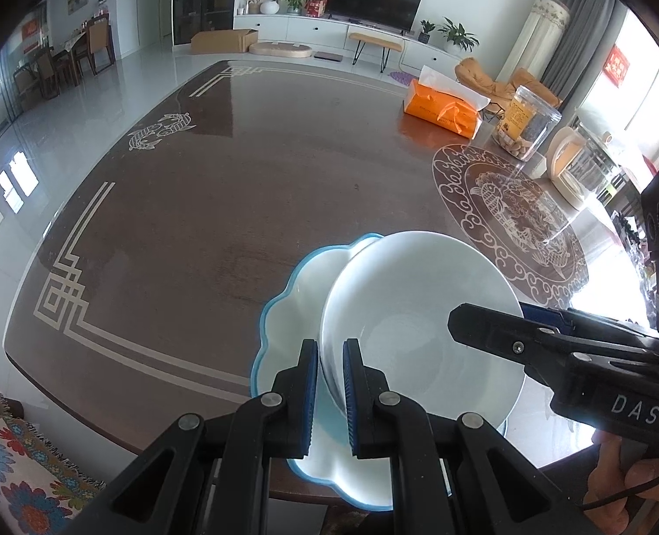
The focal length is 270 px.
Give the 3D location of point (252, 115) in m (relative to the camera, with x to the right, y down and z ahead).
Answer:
(-0.112, -0.222, 0.336)

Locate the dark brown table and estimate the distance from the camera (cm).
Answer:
(238,205), 24.6 cm

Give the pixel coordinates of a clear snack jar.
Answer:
(523, 123)

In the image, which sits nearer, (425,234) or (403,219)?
(425,234)

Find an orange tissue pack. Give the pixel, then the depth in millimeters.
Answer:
(442, 103), 390 millimeters

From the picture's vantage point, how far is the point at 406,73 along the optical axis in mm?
2069

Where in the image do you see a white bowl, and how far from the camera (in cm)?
(417,322), 15.3 cm

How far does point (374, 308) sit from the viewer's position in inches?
5.74

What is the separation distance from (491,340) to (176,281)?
0.720 feet

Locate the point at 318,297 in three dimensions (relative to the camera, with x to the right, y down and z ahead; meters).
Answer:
(-0.007, 0.019, 0.168)

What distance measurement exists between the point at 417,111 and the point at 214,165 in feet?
1.190

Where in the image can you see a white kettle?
[574, 166]

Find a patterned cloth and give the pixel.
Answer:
(15, 471)

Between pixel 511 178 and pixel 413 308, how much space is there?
16.49 inches

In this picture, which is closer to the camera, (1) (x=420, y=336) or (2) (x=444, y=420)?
(2) (x=444, y=420)

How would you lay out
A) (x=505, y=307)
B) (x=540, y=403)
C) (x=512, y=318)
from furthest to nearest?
(x=540, y=403) > (x=505, y=307) > (x=512, y=318)

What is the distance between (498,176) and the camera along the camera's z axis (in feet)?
1.255

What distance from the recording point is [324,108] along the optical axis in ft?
1.234

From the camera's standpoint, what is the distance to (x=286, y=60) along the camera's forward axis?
5.884 ft

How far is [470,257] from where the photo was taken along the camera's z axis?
5.50 inches

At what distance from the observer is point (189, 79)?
40.3 centimetres

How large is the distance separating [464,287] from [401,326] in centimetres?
4.5

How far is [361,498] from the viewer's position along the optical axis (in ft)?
0.325
